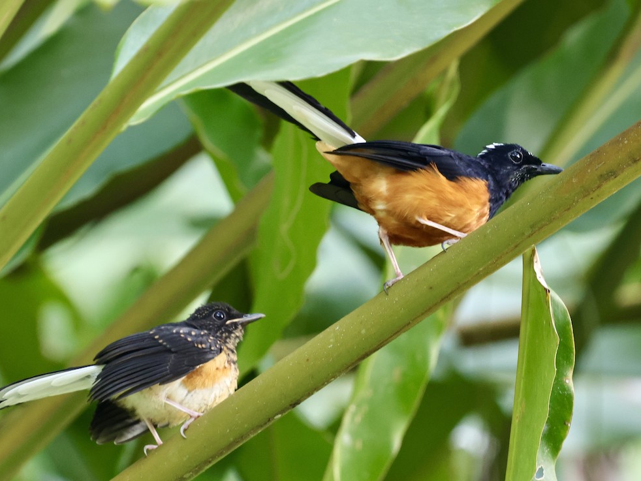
The estimated depth of the broad green leaf at (291, 224) from the camera is 0.666 metres.
